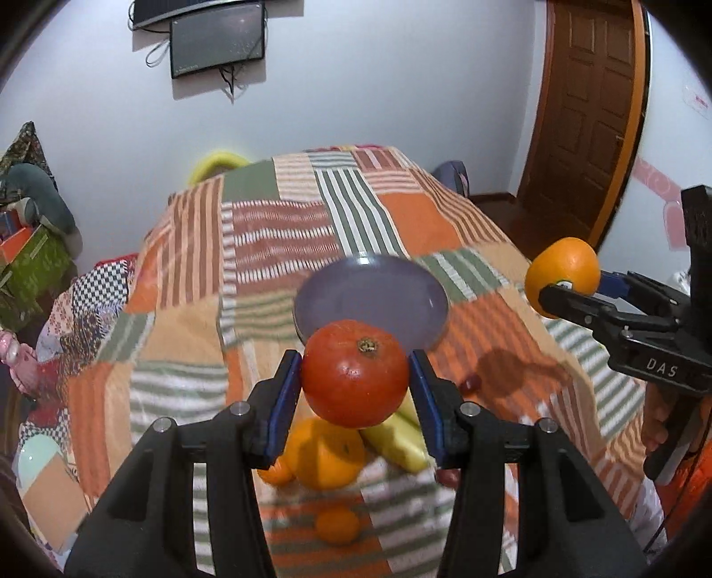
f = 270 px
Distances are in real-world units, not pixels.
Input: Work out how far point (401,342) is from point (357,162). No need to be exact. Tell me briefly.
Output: About 47 cm apart.
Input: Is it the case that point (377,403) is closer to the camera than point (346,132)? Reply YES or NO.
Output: YES.
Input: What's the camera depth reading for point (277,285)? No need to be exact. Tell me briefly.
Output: 39 cm from the camera.
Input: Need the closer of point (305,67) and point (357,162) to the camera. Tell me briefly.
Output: Point (357,162) sits closer.
